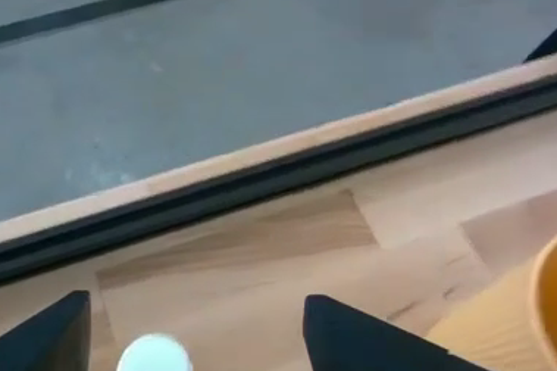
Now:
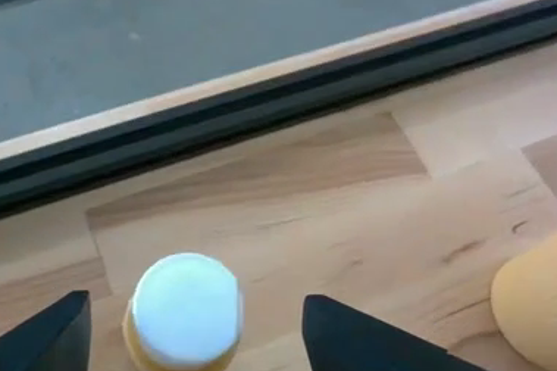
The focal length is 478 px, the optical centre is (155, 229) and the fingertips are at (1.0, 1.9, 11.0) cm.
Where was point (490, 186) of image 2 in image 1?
[429, 256]
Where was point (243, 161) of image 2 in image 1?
[224, 232]
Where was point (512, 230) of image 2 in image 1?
[443, 294]
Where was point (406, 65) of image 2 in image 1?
[365, 153]
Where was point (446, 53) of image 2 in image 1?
[399, 143]
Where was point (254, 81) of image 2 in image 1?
[234, 169]
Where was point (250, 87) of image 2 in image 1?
[231, 174]
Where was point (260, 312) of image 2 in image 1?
[233, 358]
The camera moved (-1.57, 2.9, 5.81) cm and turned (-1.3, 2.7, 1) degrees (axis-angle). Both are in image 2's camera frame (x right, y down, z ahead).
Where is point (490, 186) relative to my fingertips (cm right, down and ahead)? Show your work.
Same point in image 1: (429, 256)
Lens distortion: small
Corrected for the turn = (429, 256) rotated by (1.3, -2.7, -1) degrees = (400, 240)
Parallax in x = 400 - 490 = -90 px
Pixels from centre = 400 - 155 = 245 px
Depth = (focal length · move right - pixels from centre · move ahead) / parallax = (478 · (-1.57) - 245 · 5.81) / (-90) = (-750.46 - 1423.45) / (-90) = -2173.91 / (-90) = 24.2 cm
Right of the camera ≈ 17.2 cm
Down from the camera ≈ -2.2 cm
Offset = (right, down, depth) - fingertips = (17.2, -2.2, 24.2) - (1.0, 1.9, 11.0) = (16.2, -4.1, 13.2) cm
Between the fingers? no
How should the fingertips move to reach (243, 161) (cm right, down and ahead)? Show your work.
Same point in image 1: (224, 232)
Lens distortion: small
Corrected for the turn = (224, 232) rotated by (1.3, -2.7, -1) degrees = (201, 220)
Parallax in y = 220 - 161 = 59 px
Pixels from centre = 220 - 229 = -9 px
Depth = (focal length · move down - pixels from centre · move ahead) / parallax = (478 · 2.9 - (-9) · 5.81) / 59 = (1386.2 - (-52.29)) / 59 = 1438.49 / 59 = 24.4 cm
Right of the camera = (x - centre x) · depth / focal length = (243 - 155) · 24.4 / 478 = 4.5 cm
Down from the camera = (y - centre y) · depth / focal length = (161 - 229) · 24.4 / 478 = -3.5 cm
Offset = (right, down, depth) - fingertips = (4.5, -3.5, 24.4) - (1.0, 1.9, 11.0) = (3.5, -5.4, 13.4) cm
Between the fingers? no
